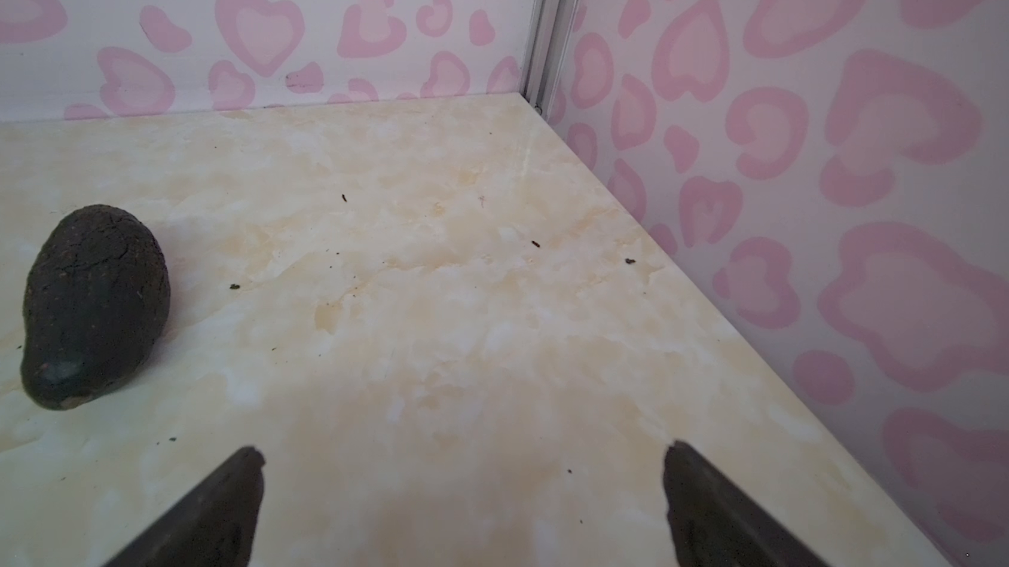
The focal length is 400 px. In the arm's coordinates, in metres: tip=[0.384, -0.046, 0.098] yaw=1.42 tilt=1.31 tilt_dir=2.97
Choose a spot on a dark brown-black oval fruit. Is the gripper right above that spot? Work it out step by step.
Dark brown-black oval fruit: pixel (95, 308)
Where the gripper would land: (437, 566)
Gap right in the image ≈ -0.149 m
Gap up in the image ≈ 0.071 m
Image right, in the arm's axes = (cos(yaw), sin(yaw)) = (cos(1.42), sin(1.42)) = (0.150, 0.989)
Image up, in the arm's axes = (-sin(yaw), cos(yaw)) = (-0.989, 0.150)
Move = gap right * image right + gap up * image up = -0.149 * (0.150, 0.989) + 0.071 * (-0.989, 0.150) = (-0.093, -0.137) m
Goal = tip + move = (0.384, -0.046) + (-0.093, -0.137) = (0.291, -0.183) m
Distance to move = sqrt((-0.093)^2 + (-0.137)^2) = 0.166 m
Lined up (within 0.02 m)? 0.166 >= 0.02, so no
